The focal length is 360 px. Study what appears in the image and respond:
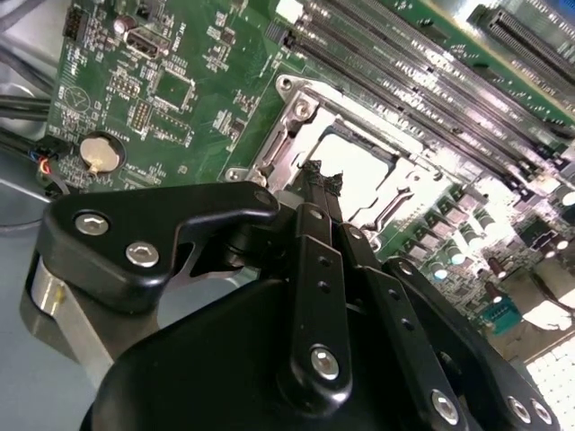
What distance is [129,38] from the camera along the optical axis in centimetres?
14.6

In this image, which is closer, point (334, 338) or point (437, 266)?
point (334, 338)

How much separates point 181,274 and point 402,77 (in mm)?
130

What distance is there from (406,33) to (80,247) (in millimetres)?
147

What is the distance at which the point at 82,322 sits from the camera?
0.068 m

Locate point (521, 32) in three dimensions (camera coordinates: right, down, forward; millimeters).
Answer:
(95, -73, 143)

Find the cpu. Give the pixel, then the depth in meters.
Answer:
(359, 166), 0.180 meters

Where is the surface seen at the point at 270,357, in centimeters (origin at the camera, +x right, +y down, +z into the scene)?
(-0.3, 2.7, 6.7)

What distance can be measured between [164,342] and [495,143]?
0.592 ft

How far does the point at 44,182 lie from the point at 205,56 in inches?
4.67

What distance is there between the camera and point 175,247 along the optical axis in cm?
7.9

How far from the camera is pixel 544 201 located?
197 mm

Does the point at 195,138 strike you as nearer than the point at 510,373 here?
No

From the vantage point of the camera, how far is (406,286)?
0.109m

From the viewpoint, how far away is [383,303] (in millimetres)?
86

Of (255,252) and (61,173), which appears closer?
(255,252)

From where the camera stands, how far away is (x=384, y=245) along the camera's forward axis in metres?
0.217

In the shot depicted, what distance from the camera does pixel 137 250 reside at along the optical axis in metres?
0.072
